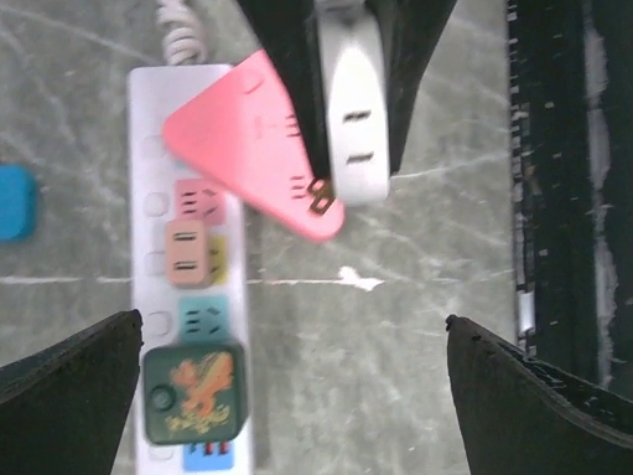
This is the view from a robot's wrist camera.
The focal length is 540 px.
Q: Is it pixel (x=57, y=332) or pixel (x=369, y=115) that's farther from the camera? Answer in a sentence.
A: Pixel (x=57, y=332) is further.
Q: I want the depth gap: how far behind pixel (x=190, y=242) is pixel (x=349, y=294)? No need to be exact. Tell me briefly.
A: Just about 8 cm.
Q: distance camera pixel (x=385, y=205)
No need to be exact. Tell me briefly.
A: Roughly 42 cm.
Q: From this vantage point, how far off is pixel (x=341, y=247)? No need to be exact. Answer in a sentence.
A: The camera is 41 cm from pixel (x=341, y=247).
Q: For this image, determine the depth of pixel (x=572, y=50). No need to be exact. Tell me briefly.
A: 43 cm from the camera.
